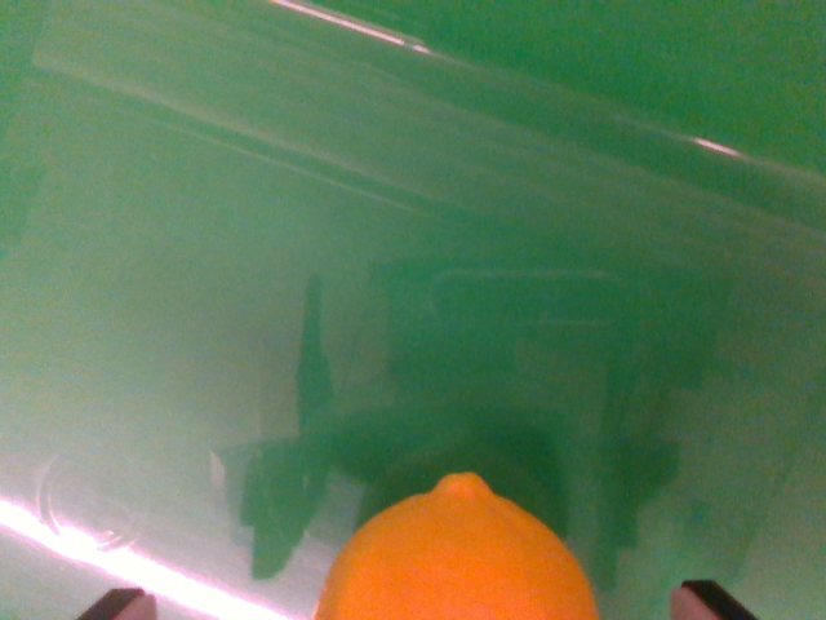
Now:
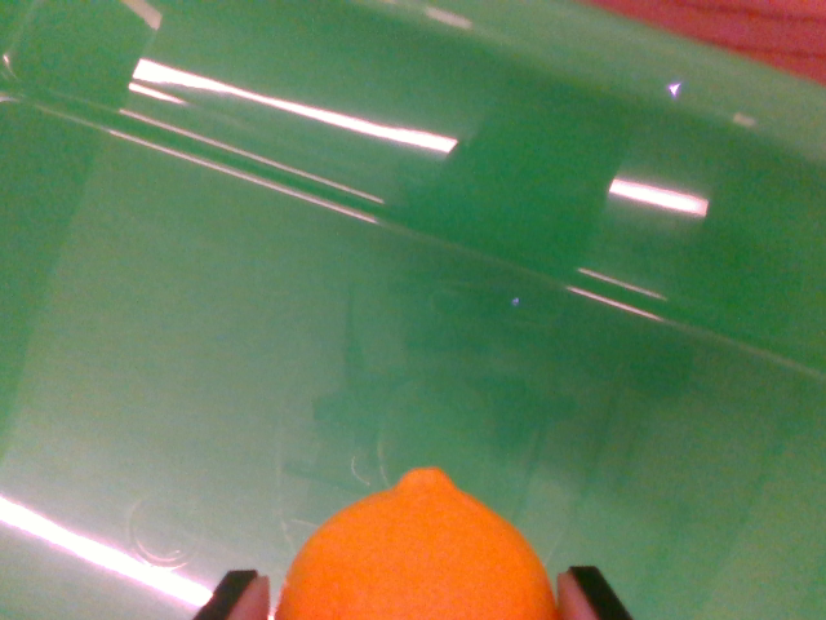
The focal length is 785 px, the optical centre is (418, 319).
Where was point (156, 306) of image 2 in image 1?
[77, 171]
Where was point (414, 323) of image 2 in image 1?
[458, 196]
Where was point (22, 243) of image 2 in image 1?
out of view
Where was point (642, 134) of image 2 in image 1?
out of view
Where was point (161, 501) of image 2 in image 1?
[87, 458]
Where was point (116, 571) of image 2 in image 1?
[23, 560]
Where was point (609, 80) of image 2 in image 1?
out of view
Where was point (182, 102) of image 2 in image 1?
out of view
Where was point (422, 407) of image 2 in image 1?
[469, 320]
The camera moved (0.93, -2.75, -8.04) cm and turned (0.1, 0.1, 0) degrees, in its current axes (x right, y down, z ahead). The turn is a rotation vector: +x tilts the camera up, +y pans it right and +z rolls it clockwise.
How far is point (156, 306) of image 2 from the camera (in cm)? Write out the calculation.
In image 1: (77, 171)
Lens distortion: small
Without the rotation = (77, 171) rotated by (-0.1, -0.1, 0) degrees = (75, 172)
Disparity in y = 172 - 306 = -134 px
Pixels from centre = 172 - 319 = -147 px
Depth = (focal length · move down - pixels from centre · move ahead) / disparity = (785 · (-2.75) - (-147) · (-8.04)) / (-134) = (-2158.75 - 1181.88) / (-134) = -3340.63 / (-134) = 24.9 cm
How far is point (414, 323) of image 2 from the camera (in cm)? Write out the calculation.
In image 1: (458, 196)
Lens distortion: small
Without the rotation = (458, 196) rotated by (-0.1, -0.1, 0) degrees = (457, 197)
Disparity in y = 197 - 323 = -126 px
Pixels from centre = 197 - 319 = -122 px
Depth = (focal length · move down - pixels from centre · move ahead) / disparity = (785 · (-2.75) - (-122) · (-8.04)) / (-126) = (-2158.75 - 980.88) / (-126) = -3139.63 / (-126) = 24.9 cm
